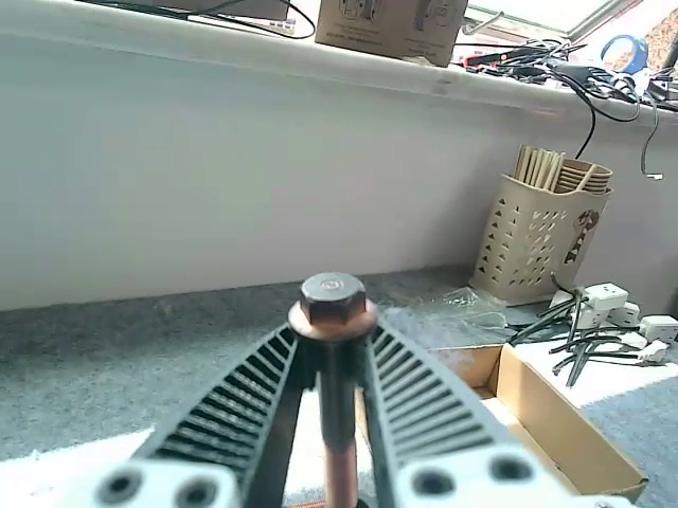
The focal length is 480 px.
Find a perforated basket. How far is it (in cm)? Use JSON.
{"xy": [540, 230], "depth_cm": 58.5}
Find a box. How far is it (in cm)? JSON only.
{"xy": [400, 29], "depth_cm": 51.2}
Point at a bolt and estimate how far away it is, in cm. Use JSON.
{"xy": [333, 298], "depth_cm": 11.4}
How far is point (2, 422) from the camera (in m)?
0.321
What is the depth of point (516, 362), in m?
0.421
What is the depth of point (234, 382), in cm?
10.3
